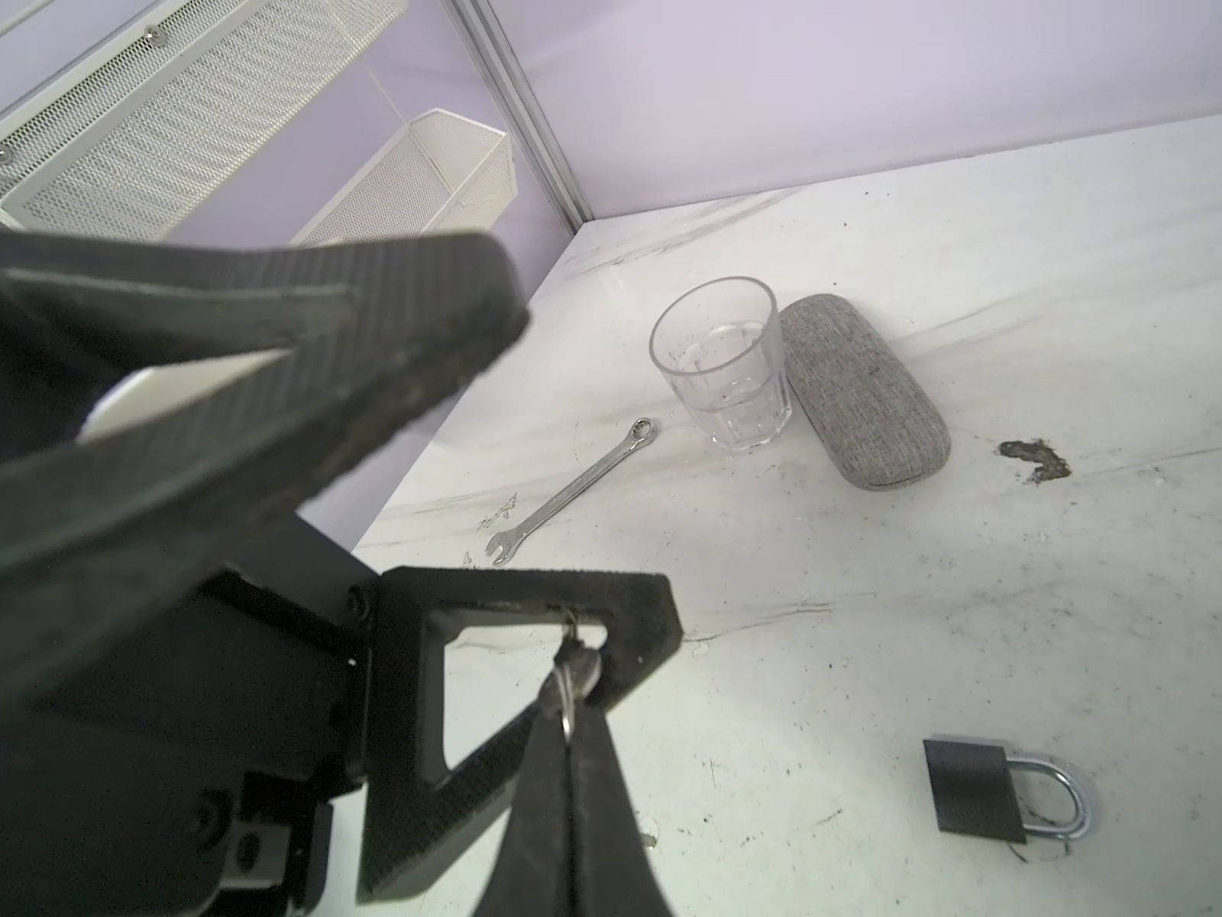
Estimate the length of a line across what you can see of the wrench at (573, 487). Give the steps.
Physical size ≈ 17.7 cm
Endpoints: (492, 556), (653, 420)
Apparent size = √((653 - 492)² + (556 - 420)²) = 211 px
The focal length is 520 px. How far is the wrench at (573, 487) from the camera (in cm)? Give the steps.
Depth = focal length · physical size / apparent size = 520 · 17.7 / 211 = 43.6 cm
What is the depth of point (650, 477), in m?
0.41
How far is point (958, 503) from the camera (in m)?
0.28
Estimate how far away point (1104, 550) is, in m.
0.24
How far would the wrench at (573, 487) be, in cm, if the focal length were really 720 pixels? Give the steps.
Depth = focal length · physical size / apparent size = 720 · 17.7 / 211 = 60.4 cm
